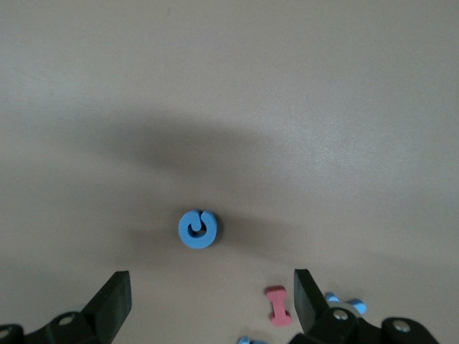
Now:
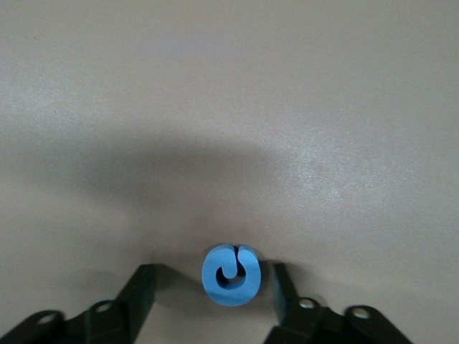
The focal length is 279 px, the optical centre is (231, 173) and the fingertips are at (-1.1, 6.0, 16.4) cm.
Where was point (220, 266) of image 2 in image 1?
[189, 223]
